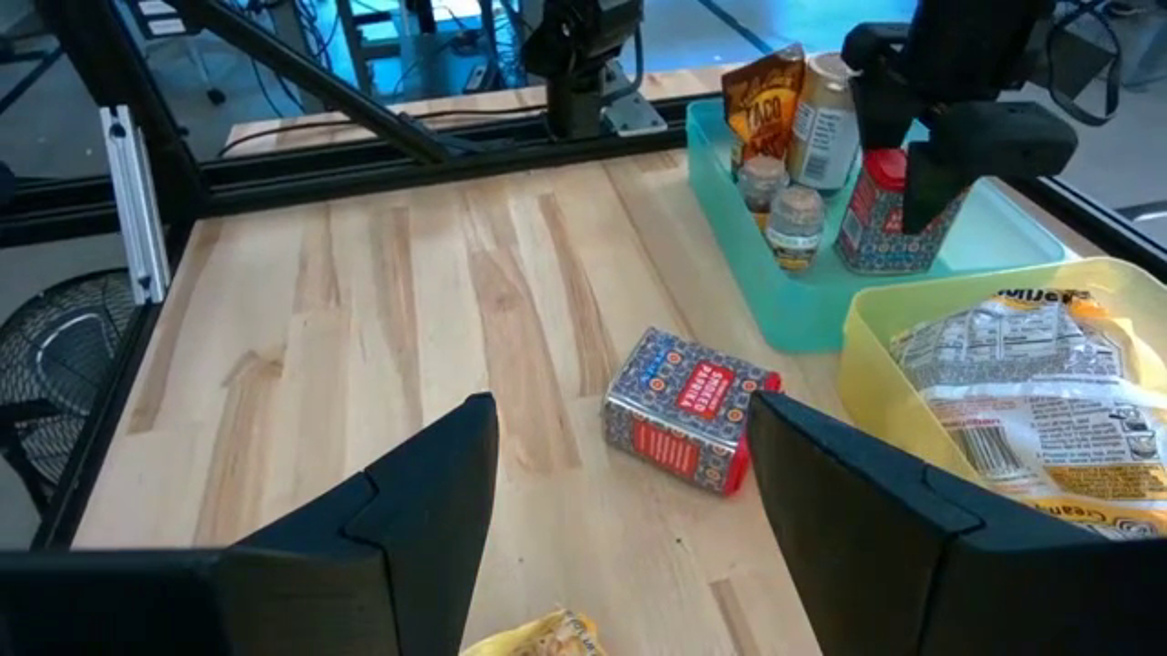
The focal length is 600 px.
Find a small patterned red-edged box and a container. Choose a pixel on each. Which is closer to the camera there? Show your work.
Small patterned red-edged box: pixel (682, 389), depth ≈ 32.3 cm
Container: pixel (998, 239), depth ≈ 41.4 cm
Compare the depths: 32.3 < 41.4
Closer: small patterned red-edged box
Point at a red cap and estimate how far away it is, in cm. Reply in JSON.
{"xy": [885, 163], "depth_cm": 41.2}
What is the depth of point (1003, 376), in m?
0.268
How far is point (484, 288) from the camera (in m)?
0.452
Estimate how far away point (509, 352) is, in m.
0.405
